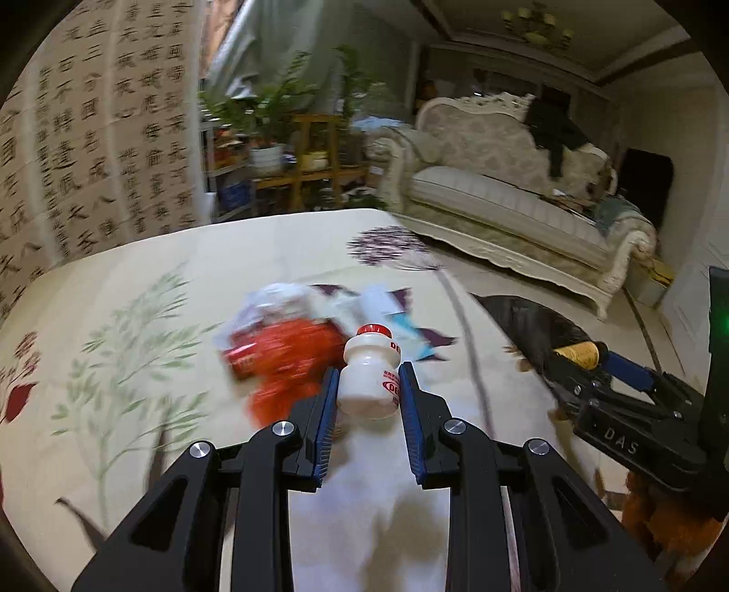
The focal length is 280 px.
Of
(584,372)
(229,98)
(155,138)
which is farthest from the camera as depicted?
(229,98)

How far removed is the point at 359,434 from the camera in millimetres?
168

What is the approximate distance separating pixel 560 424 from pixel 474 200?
1.424m

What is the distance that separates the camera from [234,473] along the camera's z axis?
0.062 metres

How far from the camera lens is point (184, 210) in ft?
2.759

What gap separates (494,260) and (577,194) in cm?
94.5

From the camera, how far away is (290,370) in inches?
6.20

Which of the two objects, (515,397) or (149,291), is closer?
(515,397)

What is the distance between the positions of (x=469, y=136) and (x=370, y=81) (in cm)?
91.6

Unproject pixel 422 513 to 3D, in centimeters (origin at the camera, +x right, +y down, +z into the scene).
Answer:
(3.2, 12.1, 12.8)

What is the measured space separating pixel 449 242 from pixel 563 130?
1323 millimetres

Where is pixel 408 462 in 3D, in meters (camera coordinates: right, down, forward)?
(0.025, 0.098, 0.154)

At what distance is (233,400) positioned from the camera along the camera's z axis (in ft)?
0.574

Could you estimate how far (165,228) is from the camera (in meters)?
0.797

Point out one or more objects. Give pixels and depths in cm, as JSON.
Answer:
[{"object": "orange wrapper", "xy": [283, 364], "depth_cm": 15.7}, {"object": "counter", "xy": [137, 319], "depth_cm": 21.9}, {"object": "small white bottle", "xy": [370, 375], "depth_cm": 11.1}]

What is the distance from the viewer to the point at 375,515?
12.7 cm

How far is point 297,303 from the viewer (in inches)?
8.61

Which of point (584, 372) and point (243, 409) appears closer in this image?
point (584, 372)
